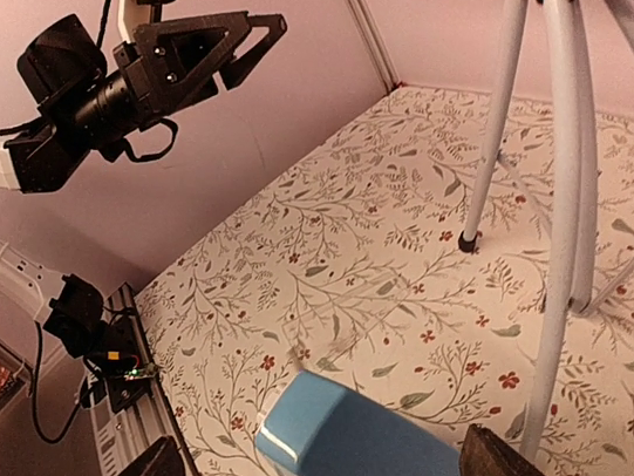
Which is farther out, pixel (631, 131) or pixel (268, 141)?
Pixel (268, 141)
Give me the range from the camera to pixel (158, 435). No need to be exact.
0.41 m
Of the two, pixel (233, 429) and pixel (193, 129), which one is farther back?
Pixel (193, 129)
